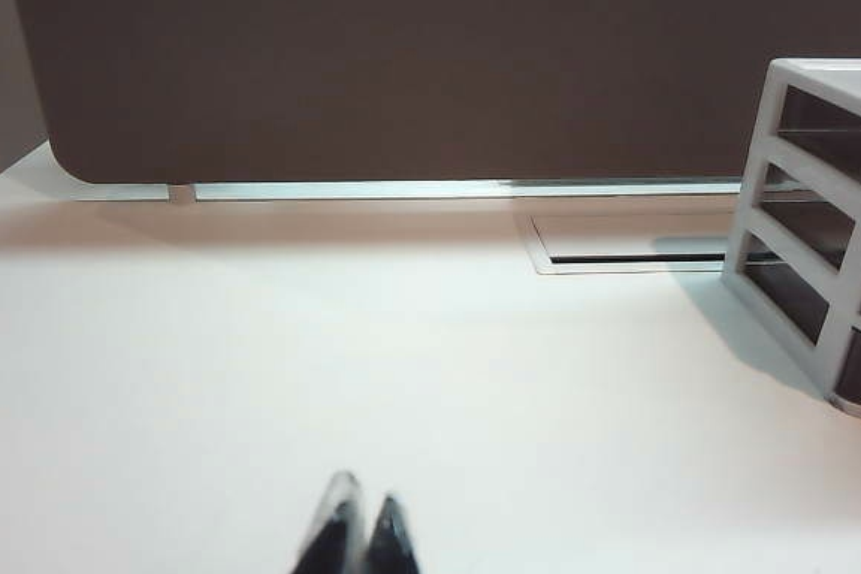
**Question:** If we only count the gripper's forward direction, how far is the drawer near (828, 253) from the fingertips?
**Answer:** Approximately 27.3 centimeters

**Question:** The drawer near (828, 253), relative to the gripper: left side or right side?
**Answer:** Right

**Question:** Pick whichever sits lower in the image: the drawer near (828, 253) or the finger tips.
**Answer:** The finger tips

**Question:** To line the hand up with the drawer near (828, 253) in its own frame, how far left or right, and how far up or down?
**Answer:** Right by 23.1 centimeters; down by 10.7 centimeters

